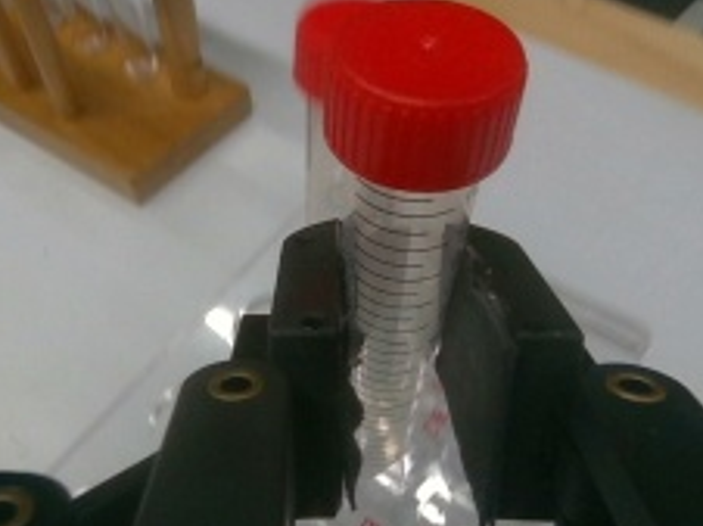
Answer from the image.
the red cap @ <427, 76> grasp width	0.017 metres
depth at the red cap @ <427, 76>	0.056 metres
